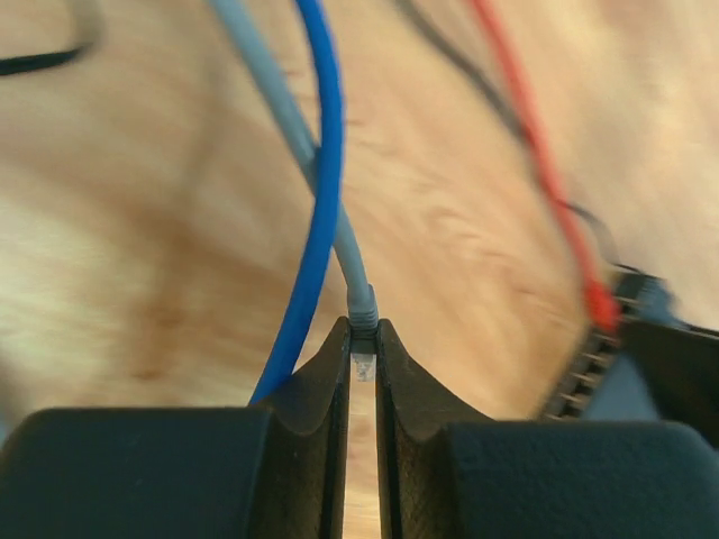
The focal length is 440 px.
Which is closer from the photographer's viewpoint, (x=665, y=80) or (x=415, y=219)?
(x=415, y=219)

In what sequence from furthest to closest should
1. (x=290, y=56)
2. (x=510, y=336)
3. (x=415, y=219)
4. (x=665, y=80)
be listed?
(x=665, y=80)
(x=510, y=336)
(x=415, y=219)
(x=290, y=56)

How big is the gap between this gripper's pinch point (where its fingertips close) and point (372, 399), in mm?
47

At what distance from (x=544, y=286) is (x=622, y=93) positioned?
0.414 feet

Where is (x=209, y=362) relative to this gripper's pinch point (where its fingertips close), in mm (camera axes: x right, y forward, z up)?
(-50, -6, -9)

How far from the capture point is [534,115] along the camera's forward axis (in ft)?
0.70

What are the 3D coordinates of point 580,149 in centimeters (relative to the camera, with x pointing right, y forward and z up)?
(11.8, 24.0, 6.8)

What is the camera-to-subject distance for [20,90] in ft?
0.35

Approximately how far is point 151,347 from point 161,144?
2.39 inches

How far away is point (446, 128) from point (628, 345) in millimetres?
163

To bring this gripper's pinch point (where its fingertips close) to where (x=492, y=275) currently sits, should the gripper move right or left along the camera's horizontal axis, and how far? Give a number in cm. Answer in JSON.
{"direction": "right", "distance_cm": 6.2}

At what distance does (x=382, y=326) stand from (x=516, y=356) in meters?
0.13

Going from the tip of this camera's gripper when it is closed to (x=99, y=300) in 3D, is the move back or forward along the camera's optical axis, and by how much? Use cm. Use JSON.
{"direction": "back", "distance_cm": 2.6}

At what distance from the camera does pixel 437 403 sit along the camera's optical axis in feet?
0.26

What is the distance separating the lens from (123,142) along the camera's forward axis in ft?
0.40

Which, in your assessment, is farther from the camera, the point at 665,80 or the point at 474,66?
the point at 665,80

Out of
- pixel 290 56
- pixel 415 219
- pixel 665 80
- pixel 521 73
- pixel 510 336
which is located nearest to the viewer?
pixel 290 56

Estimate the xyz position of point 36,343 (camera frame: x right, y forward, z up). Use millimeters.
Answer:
(-89, 116, -19)

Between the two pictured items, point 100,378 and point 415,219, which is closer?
point 100,378

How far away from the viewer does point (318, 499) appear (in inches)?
2.49

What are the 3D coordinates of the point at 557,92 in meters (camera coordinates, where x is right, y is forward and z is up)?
(0.097, 0.222, 0.092)

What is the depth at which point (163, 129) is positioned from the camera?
4.96 inches

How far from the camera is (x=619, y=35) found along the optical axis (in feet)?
0.80

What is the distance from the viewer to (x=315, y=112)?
15.1 centimetres

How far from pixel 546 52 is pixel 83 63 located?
0.20 m

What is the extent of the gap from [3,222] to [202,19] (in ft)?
0.26

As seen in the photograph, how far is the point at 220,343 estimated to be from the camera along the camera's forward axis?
0.472 ft
